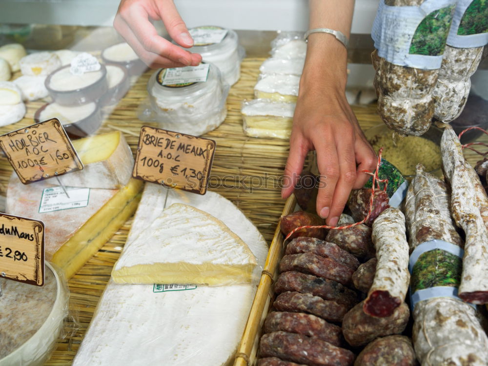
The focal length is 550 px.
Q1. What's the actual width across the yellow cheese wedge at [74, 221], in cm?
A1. 17.4

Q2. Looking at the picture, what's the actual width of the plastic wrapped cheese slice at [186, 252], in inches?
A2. 4.0

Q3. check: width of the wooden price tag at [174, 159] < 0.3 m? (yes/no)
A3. yes

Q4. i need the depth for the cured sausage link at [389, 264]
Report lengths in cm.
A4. 54.2

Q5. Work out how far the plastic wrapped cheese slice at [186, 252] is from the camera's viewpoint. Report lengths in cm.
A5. 70.5

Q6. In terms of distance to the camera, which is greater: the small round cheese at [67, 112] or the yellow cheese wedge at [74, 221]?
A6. small round cheese

